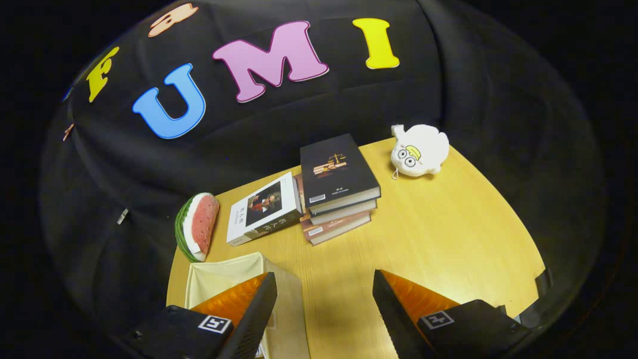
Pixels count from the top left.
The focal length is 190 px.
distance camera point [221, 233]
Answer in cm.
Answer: ~61.1 centimetres
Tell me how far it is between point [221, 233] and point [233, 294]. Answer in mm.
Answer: ~607 millimetres
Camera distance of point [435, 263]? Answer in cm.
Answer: ~31.6 centimetres
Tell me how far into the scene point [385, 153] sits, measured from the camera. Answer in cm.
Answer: ~63.9 centimetres
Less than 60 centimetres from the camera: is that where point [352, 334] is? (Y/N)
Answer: Y
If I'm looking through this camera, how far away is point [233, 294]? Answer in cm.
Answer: ~9.5 centimetres
